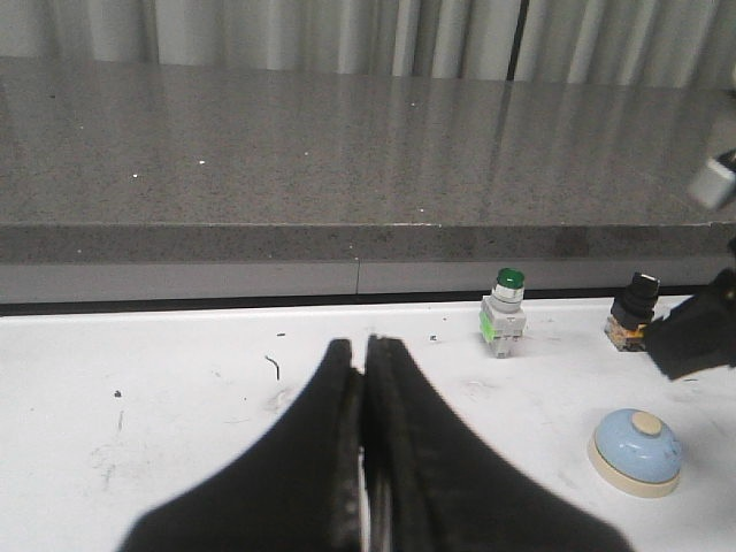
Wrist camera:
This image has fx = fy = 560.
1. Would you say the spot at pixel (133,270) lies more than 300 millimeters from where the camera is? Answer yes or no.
yes
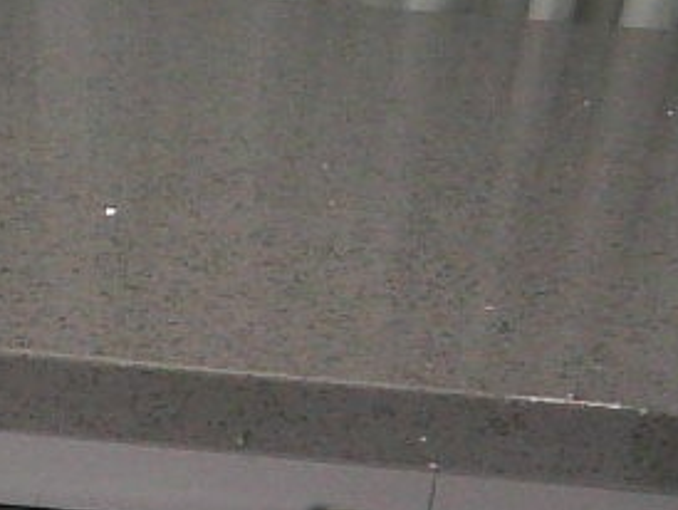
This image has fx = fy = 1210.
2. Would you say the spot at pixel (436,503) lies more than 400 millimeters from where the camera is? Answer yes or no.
yes
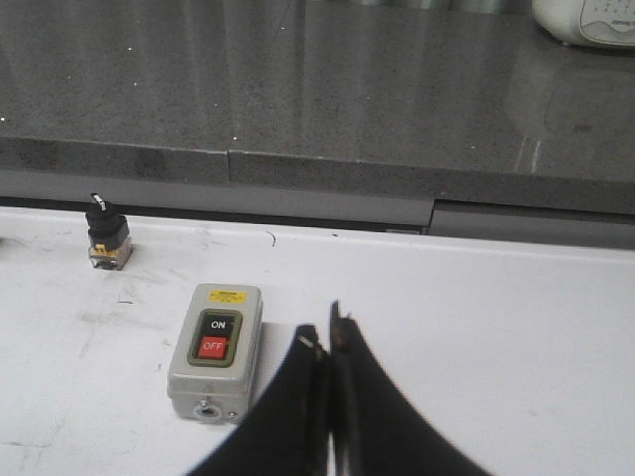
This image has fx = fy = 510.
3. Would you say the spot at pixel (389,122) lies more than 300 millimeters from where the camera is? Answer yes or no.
yes
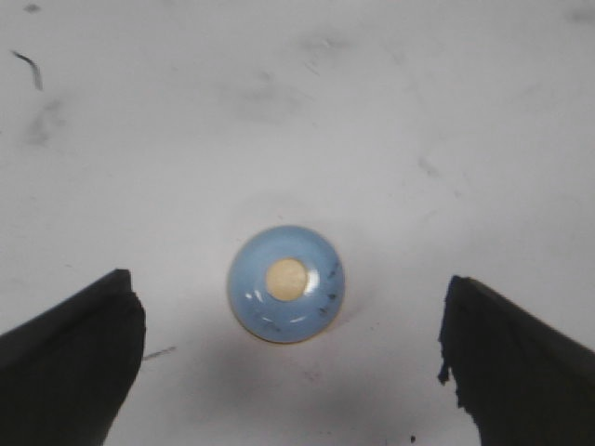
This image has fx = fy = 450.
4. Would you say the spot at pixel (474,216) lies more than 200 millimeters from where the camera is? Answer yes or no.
yes
